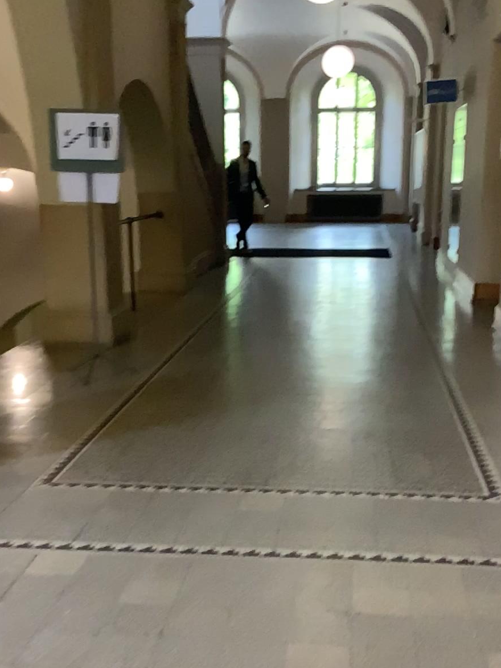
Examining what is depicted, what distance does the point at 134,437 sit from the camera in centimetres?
498

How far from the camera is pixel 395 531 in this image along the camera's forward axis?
3.74 meters

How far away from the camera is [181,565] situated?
341 cm

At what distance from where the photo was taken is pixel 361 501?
4.08 meters

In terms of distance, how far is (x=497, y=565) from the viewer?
3397mm

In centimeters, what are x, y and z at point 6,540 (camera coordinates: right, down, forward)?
(-99, 83, 366)

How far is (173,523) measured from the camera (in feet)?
12.6

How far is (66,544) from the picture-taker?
3614 mm

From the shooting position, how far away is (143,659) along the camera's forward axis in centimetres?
272

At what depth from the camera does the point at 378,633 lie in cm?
287
